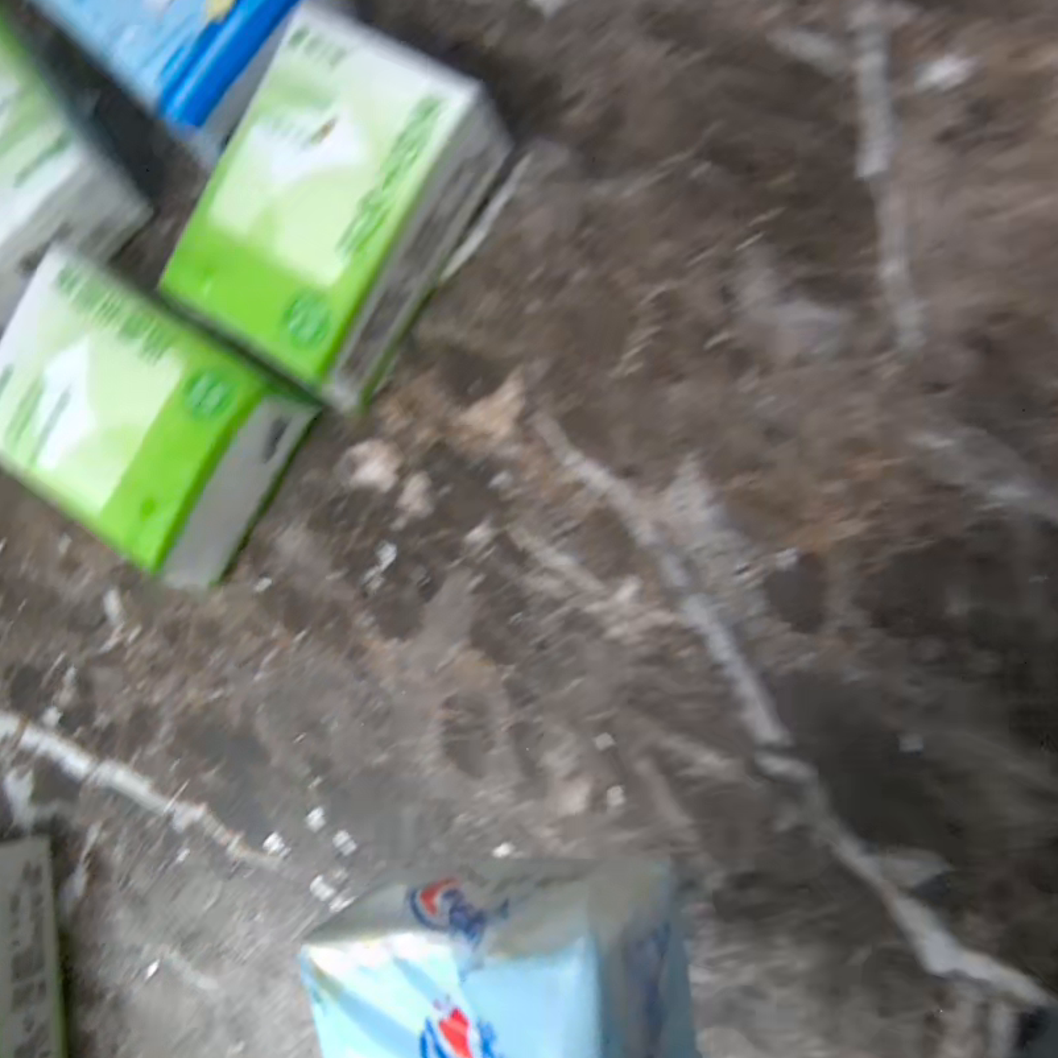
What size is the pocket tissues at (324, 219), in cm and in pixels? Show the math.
Real size: about 7.6 cm
Opposite edges: (244, 348), (425, 57)
Apparent size = sqrt((425 - 244)^2 + (348 - 57)^2) = 343 px
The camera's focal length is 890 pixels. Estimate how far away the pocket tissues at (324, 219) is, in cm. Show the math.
Distance = focal length * real size / apparent size = 890 * 7.6 / 343 = 19.7 cm
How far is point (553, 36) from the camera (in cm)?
23.1
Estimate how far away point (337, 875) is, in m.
0.223
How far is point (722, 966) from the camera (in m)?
0.199
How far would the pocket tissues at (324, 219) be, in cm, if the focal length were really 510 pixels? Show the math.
Distance = focal length * real size / apparent size = 510 * 7.6 / 343 = 11.3 cm
